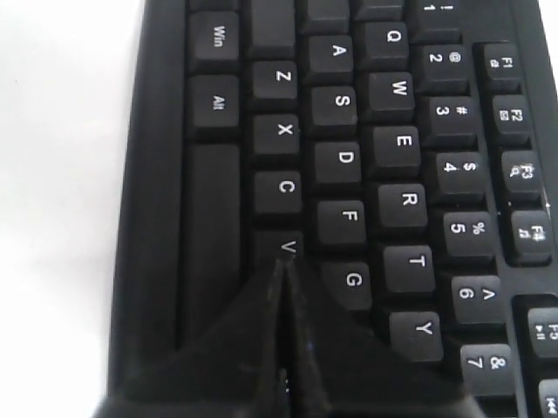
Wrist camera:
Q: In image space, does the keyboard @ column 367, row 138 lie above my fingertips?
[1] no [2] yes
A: 2
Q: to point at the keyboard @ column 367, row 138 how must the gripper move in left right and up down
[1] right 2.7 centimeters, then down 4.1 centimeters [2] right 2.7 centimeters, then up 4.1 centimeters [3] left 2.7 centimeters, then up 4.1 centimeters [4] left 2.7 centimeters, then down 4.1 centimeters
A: 2
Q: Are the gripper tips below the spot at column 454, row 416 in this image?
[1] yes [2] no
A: 2
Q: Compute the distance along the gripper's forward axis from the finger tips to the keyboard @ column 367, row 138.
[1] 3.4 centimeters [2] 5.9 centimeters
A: 1
